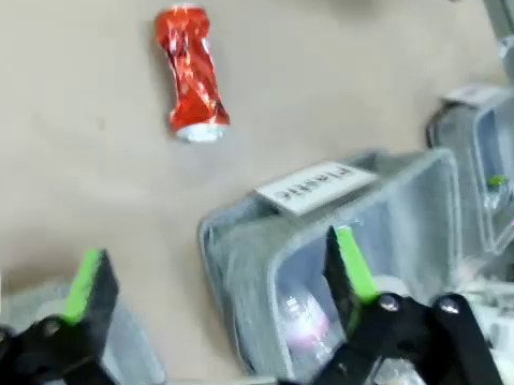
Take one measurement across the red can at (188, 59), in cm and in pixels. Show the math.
Real size ≈ 13.1 cm
Edge pixels: (178, 5), (203, 141)
Apparent size = √((203 − 178)² + (141 − 5)²) = 138 px
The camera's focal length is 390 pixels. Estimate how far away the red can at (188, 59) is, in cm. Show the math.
Distance from the camera = focal length × real size ÷ apparent size = 390 × 13.1 ÷ 138 = 37.0 cm
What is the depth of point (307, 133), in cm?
44.1
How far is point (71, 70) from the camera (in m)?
0.354
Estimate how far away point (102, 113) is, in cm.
36.2
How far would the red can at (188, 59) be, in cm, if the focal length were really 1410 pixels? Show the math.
Distance from the camera = focal length × real size ÷ apparent size = 1410 × 13.1 ÷ 138 = 133.8 cm
